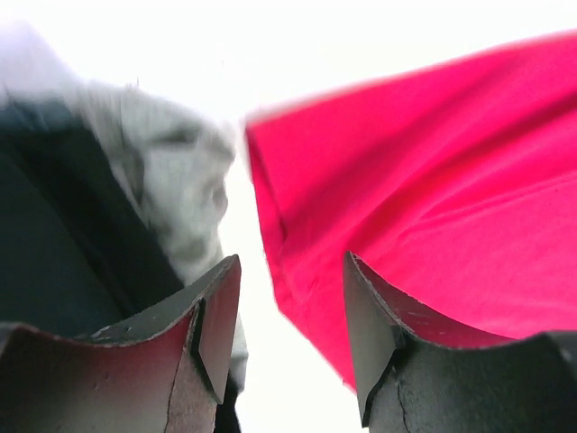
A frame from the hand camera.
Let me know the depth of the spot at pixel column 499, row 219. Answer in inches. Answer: approximately 10.1 in
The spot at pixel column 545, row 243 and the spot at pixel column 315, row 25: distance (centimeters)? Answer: approximately 23.2 cm
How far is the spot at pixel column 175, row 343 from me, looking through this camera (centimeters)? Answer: approximately 6.9 cm
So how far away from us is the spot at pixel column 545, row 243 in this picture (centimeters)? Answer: approximately 26.8 cm
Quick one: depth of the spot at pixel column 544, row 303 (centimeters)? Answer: approximately 29.0 cm
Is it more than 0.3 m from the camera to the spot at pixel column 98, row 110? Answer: no
